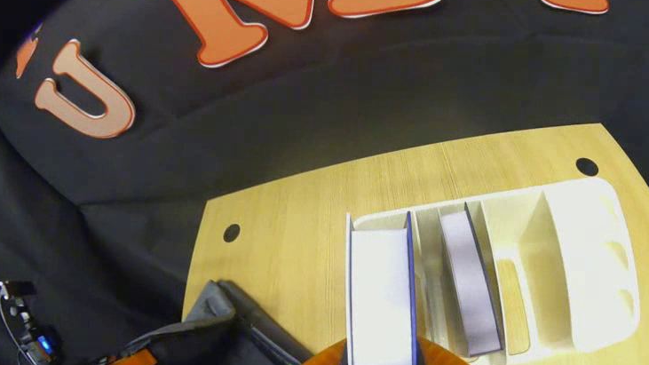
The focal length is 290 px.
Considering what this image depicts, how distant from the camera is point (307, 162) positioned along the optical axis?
2.228ft

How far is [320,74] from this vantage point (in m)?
0.44

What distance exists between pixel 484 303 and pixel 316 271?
39.4cm

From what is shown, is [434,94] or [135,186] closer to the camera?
[434,94]

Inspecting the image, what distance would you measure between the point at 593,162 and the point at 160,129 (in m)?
0.93

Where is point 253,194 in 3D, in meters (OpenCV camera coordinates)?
(-0.197, 0.031, 0.773)

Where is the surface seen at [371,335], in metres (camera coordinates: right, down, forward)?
(0.020, 0.081, 0.115)

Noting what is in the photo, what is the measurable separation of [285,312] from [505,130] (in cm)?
64.2

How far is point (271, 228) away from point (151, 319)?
3.370 ft

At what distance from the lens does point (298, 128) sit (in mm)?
566

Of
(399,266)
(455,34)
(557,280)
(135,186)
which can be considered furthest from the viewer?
(135,186)

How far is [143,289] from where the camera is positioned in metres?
0.93

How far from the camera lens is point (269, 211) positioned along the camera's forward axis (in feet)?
2.30

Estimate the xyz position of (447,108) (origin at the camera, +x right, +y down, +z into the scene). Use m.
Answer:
(0.225, -0.168, 0.492)

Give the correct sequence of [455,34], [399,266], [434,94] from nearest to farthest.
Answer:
[399,266] < [455,34] < [434,94]

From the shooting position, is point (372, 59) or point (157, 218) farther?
point (157, 218)

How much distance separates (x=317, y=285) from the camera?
1.682 ft

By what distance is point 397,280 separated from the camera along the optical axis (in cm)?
12.9

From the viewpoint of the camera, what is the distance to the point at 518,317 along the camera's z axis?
306 millimetres

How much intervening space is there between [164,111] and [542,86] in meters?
0.72

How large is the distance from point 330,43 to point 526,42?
0.31 meters

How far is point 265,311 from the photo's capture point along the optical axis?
524 millimetres

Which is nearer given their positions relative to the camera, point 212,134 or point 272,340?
point 272,340
